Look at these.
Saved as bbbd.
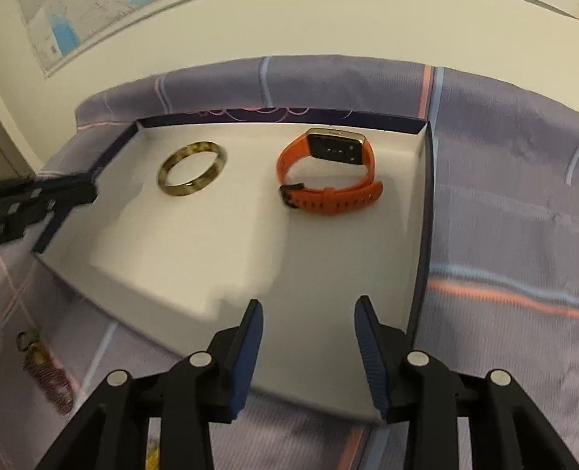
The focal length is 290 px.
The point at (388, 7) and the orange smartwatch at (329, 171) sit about 16.7 centimeters from each other.
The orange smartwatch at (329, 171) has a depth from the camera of 19.9 centimeters.
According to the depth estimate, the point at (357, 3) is 18.8 centimeters from the camera.
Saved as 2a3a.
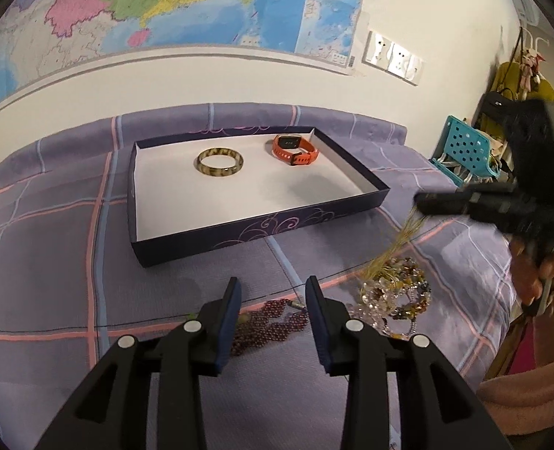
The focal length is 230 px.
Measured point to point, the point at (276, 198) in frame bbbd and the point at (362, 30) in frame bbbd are 18.3 centimeters apart.
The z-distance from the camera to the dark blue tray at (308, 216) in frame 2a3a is 22.6 centimeters.
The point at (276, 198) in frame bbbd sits 19.3 centimeters from the camera.
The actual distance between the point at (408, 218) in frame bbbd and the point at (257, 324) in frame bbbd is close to 11.4 centimeters.
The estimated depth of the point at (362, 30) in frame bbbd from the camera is 20.9 centimeters.
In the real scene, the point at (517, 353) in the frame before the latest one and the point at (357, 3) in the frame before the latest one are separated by 29.1 centimeters, point to point.
